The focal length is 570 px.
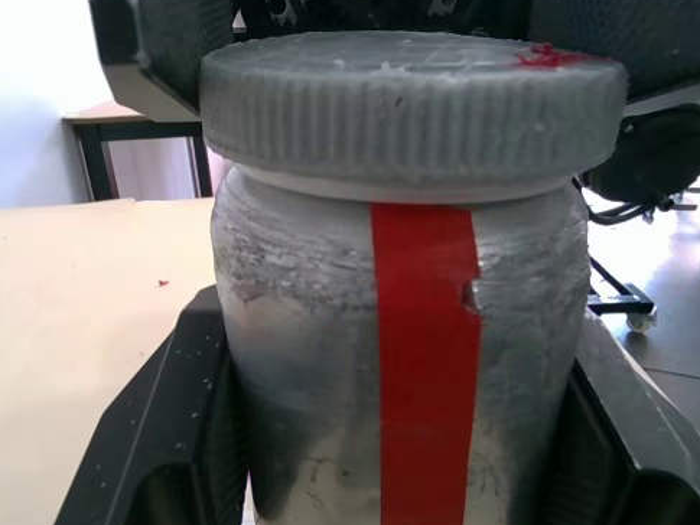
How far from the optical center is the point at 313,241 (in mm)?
57

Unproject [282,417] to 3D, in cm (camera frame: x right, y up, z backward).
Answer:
(-0.8, -1.8, -6.5)

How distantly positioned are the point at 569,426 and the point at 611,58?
44mm

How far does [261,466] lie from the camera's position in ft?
0.24

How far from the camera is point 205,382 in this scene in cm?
6.5

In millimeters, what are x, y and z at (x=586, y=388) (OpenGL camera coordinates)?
(27, -14, -66)

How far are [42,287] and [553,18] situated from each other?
1.524 ft

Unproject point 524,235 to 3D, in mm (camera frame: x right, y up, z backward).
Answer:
(18, 3, -58)

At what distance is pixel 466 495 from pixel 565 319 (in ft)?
0.08

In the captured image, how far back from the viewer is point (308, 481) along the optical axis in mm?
67

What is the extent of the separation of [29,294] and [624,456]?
0.48m

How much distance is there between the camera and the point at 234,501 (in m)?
0.07

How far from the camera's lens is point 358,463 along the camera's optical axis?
63 millimetres

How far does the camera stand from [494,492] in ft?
0.22

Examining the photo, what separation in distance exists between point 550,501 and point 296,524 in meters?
0.03

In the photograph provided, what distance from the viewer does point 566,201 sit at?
62mm

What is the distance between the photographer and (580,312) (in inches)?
2.56

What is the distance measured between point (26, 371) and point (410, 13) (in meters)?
0.34
